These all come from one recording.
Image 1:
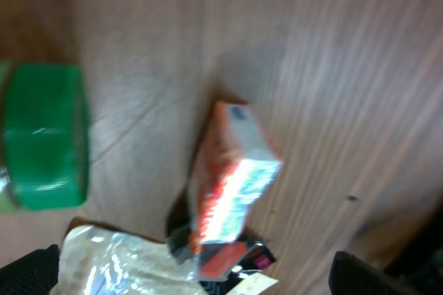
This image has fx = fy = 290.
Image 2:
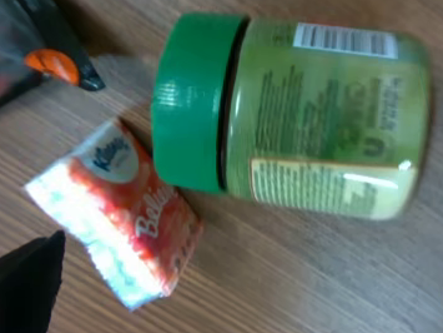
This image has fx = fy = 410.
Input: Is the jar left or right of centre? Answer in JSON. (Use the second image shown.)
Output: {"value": "right"}
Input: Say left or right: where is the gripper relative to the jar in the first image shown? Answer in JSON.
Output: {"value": "right"}
